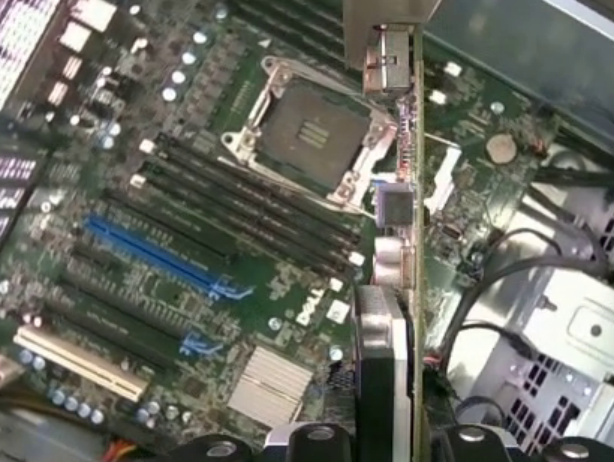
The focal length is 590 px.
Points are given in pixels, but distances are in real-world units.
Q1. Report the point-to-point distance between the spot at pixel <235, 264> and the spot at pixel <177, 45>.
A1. 14.6 cm.

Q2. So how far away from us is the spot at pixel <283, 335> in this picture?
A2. 39.3 cm.

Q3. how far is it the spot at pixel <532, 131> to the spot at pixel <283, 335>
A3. 21.3 cm.

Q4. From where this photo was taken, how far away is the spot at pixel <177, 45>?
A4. 38.5 cm.

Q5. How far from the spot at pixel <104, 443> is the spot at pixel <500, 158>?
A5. 31.3 cm.

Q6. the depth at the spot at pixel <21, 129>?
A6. 37.1 cm.

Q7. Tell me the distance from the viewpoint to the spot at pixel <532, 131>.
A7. 38.1 cm.

